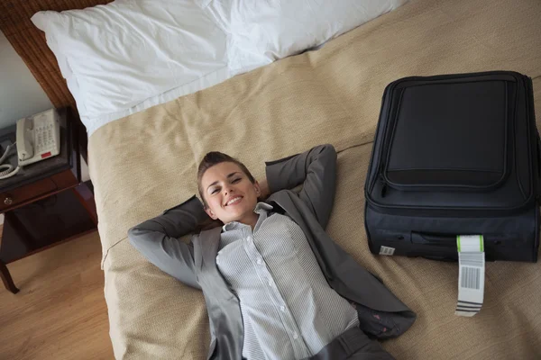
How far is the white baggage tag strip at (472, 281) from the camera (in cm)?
110.4
